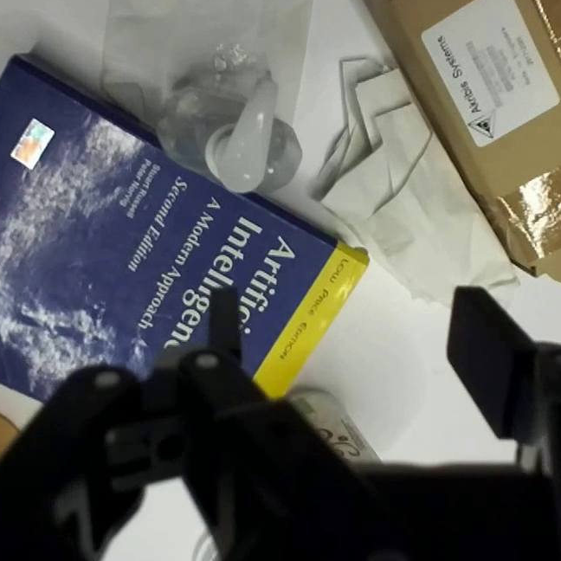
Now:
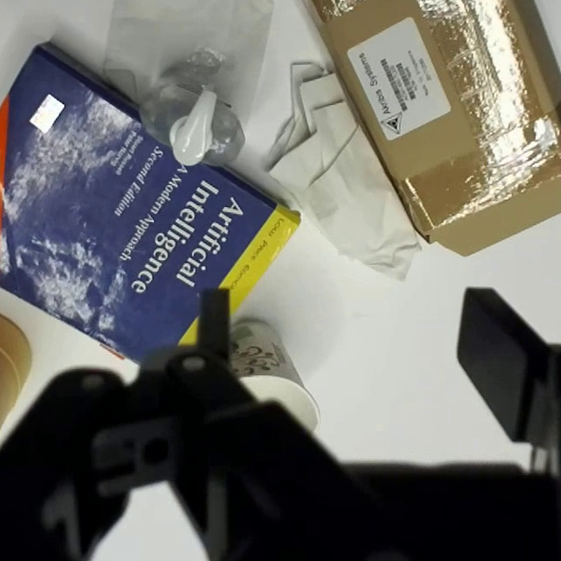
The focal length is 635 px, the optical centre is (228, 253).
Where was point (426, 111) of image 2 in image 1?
[527, 105]
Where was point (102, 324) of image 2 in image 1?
hidden
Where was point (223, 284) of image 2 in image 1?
[275, 349]
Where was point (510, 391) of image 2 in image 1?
on the gripper
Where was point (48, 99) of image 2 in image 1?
[33, 124]
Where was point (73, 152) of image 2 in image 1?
[69, 193]
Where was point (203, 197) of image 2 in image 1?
[242, 239]
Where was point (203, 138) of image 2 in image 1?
[254, 152]
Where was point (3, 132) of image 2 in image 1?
out of view
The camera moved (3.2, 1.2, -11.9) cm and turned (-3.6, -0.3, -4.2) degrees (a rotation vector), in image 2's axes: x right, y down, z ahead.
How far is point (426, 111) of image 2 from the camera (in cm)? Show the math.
In image 1: (527, 105)
Lens distortion: small
With the camera's turn undone = (527, 105) rotated by (3.6, 0.3, 4.2) degrees = (548, 85)
Disparity in x = 548 − 426 = 122 px
Pixels from centre = 548 − 228 = 320 px
Depth = (focal length × move right − pixels from centre × move ahead) ÷ disparity = (635 × 3.2 − 320 × (-11.9)) ÷ 122 = (2032 − (-3808)) ÷ 122 = 5840 ÷ 122 = 47.9 cm
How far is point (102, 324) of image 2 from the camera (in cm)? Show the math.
In image 1: hidden, so can't triangulate
Estimated depth ≈ 53.4 cm
